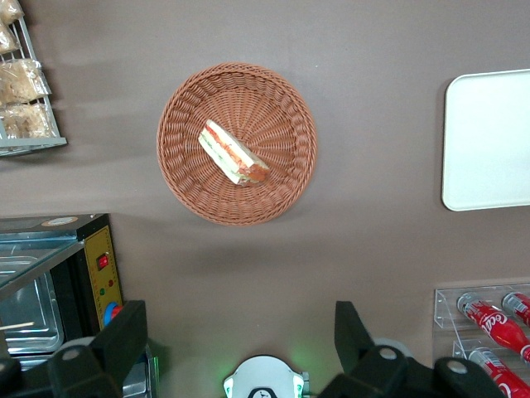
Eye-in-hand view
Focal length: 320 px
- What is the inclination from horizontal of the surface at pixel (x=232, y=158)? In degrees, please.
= 42
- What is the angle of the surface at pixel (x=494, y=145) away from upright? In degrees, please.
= 89
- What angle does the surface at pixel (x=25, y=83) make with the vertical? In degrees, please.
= 83
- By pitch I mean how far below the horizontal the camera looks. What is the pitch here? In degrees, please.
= 78
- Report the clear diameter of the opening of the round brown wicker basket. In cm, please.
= 27.6
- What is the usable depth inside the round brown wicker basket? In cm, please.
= 4.3
